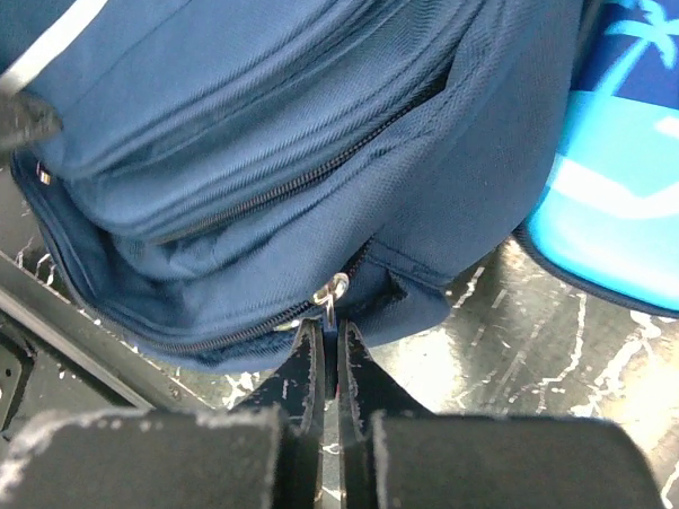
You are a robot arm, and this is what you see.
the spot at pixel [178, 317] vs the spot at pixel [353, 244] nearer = the spot at pixel [353, 244]
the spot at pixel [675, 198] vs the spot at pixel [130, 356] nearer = the spot at pixel [675, 198]
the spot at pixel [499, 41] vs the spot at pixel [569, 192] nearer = the spot at pixel [499, 41]
